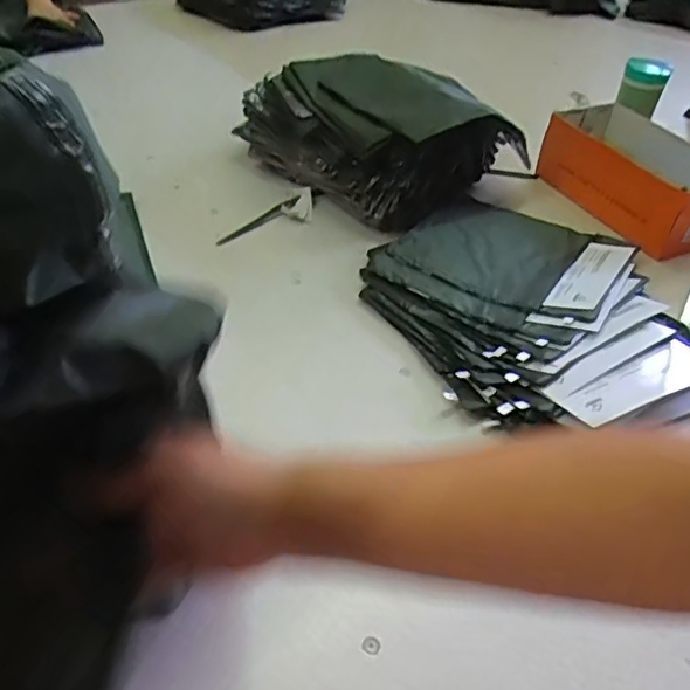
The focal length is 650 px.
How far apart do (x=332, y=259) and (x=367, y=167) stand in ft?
0.473

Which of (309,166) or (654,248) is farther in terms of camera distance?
(654,248)

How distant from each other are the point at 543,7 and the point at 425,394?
5.695 feet

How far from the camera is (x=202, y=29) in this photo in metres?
1.616

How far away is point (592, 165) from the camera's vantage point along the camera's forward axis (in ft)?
3.573

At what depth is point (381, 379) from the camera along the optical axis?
30.77 inches

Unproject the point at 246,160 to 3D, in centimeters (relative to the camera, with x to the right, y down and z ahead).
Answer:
(-17.0, -31.8, 112.6)

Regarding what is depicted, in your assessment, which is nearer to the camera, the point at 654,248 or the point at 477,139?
the point at 477,139

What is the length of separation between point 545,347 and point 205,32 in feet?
4.183

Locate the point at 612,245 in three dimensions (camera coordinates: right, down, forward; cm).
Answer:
(42.3, -15.8, 103.3)

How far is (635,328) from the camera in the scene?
0.856 metres

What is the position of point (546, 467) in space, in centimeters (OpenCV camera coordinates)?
(8.9, 5.4, 28.8)

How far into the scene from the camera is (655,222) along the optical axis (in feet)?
3.610

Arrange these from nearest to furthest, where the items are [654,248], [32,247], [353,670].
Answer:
[32,247], [353,670], [654,248]

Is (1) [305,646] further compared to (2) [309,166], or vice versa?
(2) [309,166]

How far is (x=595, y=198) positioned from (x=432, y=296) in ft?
1.489

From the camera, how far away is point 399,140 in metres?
0.938

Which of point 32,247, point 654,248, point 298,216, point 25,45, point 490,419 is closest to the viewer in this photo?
point 32,247

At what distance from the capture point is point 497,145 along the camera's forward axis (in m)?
1.117

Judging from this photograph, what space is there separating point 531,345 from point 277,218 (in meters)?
0.444

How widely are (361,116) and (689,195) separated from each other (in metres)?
0.526

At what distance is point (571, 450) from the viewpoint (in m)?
0.284

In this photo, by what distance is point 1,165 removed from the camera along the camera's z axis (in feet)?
0.603
